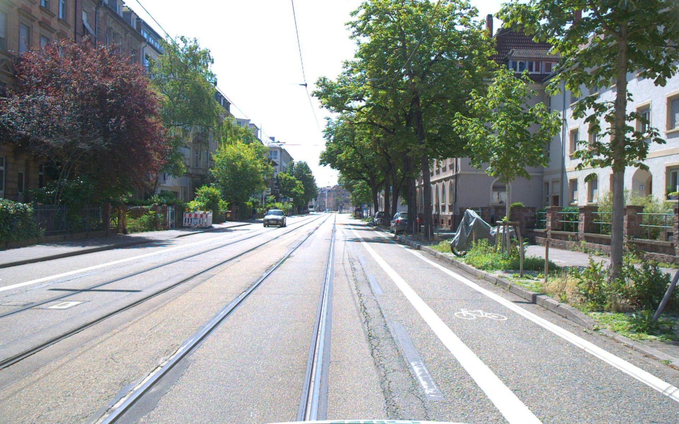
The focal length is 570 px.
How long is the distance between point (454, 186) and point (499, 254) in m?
27.7

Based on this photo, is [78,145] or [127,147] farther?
[127,147]

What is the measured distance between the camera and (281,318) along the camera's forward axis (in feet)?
26.9

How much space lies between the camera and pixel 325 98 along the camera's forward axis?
1306 inches

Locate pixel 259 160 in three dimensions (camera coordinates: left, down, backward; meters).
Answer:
(10.76, -5.80, -72.17)

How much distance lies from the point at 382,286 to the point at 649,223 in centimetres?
1154

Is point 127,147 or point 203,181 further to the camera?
point 203,181

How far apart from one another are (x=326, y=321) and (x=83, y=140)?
63.5 feet

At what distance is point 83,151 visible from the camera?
24306 mm

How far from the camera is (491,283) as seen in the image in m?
13.0

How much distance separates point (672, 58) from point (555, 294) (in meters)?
4.69

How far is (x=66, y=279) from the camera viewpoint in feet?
39.8

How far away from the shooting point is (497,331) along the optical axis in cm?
762

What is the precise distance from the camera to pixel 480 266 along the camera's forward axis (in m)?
15.1

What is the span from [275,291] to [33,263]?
9.42 m

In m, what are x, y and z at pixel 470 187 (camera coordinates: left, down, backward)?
(-8.99, -1.44, -41.06)

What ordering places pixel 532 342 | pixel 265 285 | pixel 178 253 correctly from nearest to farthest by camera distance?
pixel 532 342 < pixel 265 285 < pixel 178 253

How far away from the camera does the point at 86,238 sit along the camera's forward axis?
25557mm

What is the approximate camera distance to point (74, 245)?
21.6 meters

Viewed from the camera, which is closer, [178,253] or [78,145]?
[178,253]

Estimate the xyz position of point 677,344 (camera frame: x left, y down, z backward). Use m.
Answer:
(-4.09, 1.59, -7.03)

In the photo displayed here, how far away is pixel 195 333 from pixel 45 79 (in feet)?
74.4

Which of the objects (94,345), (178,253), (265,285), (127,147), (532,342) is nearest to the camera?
(94,345)
